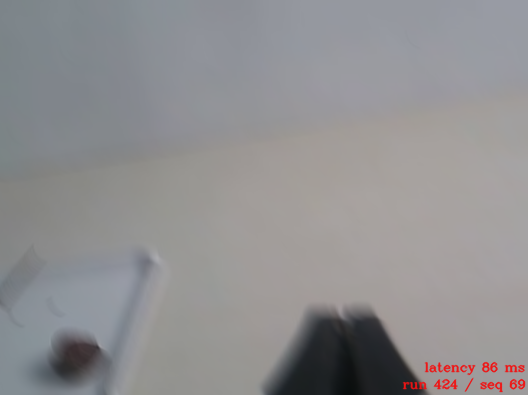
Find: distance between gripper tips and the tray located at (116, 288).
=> Something like 39.4 cm.
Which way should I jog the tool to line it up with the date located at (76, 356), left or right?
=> For the date located at (76, 356), it's left.
